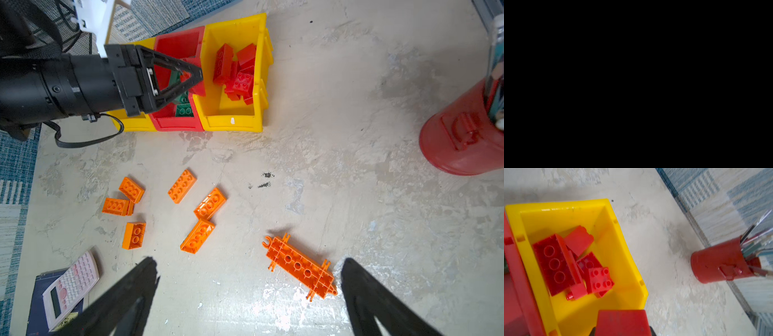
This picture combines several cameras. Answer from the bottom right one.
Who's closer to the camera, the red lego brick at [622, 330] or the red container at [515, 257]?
The red lego brick.

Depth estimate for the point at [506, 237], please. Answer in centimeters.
10.6 cm.

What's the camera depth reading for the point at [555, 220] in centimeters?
15.6 cm.

